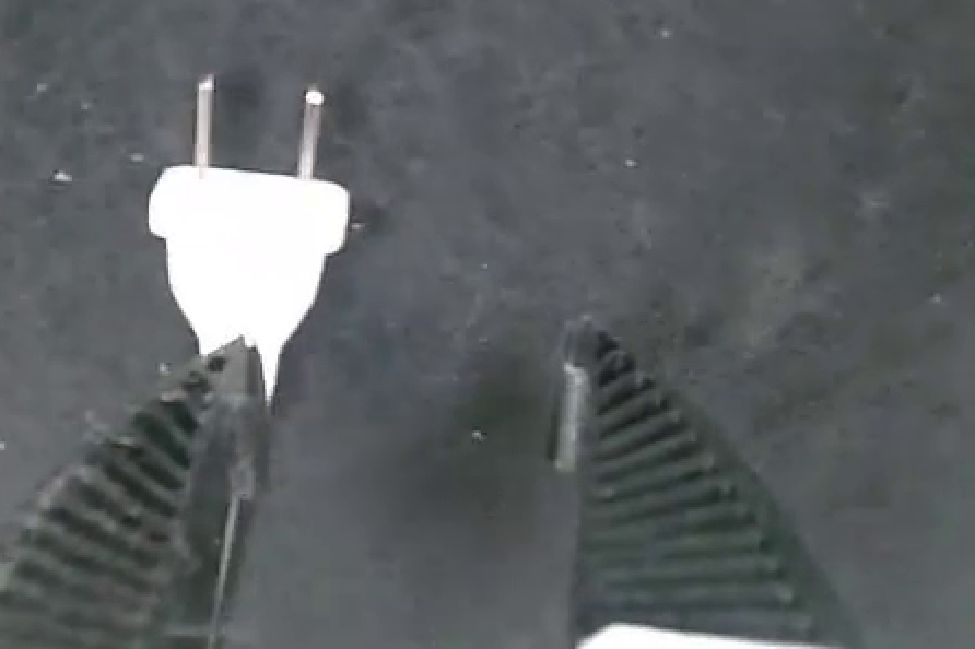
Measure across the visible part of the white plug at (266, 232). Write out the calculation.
Real size ≈ 2.4 cm
Opposite edges: (156, 185), (327, 259)
Apparent size = sqrt((327 - 156)^2 + (259 - 185)^2) = 186 px
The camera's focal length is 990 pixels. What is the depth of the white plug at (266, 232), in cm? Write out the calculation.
Depth = focal length * real size / apparent size = 990 * 2.4 / 186 = 12.8 cm
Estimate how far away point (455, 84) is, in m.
0.125
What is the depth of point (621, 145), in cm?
13.0
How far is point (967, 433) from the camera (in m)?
0.151
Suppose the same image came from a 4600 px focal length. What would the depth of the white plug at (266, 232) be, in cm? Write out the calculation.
Depth = focal length * real size / apparent size = 4600 * 2.4 / 186 = 59.4 cm
